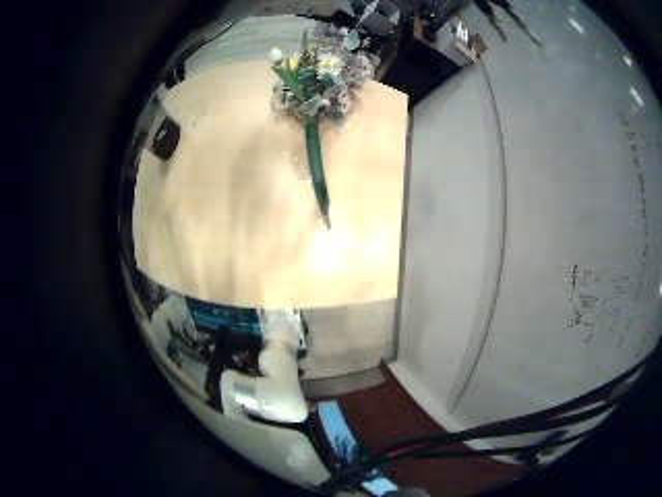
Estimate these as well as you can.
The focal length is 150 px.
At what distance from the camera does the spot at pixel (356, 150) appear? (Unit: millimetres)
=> approx. 426 mm
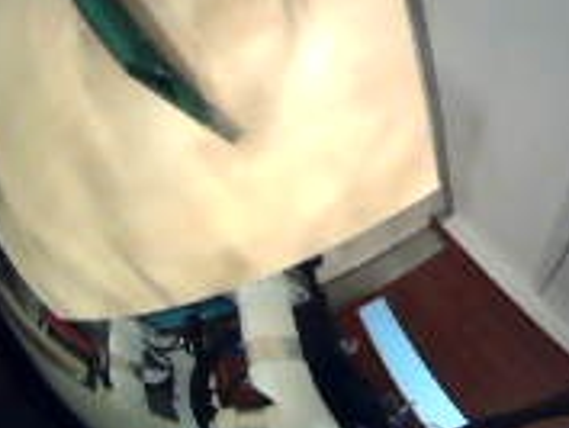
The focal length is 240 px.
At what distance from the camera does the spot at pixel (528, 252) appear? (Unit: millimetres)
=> approx. 781 mm
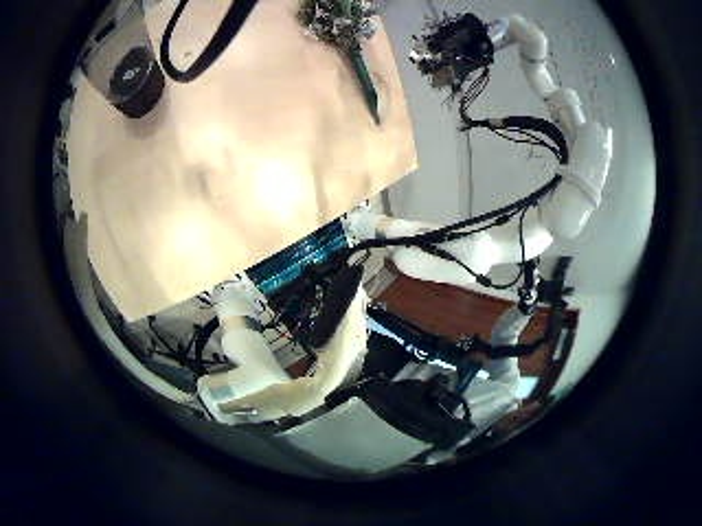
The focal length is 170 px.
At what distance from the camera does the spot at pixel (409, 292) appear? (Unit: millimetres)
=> approx. 1396 mm
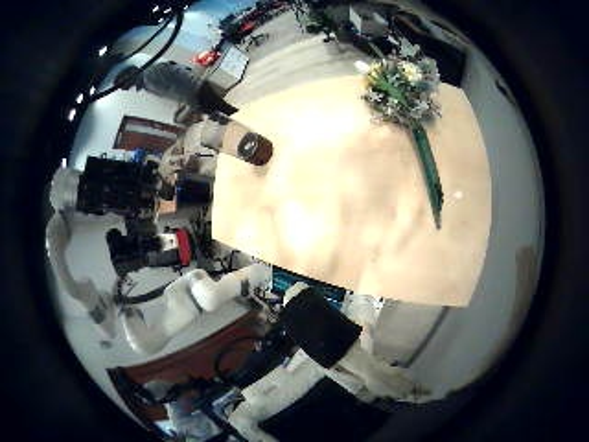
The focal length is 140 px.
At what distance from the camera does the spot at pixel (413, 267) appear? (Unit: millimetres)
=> approx. 289 mm
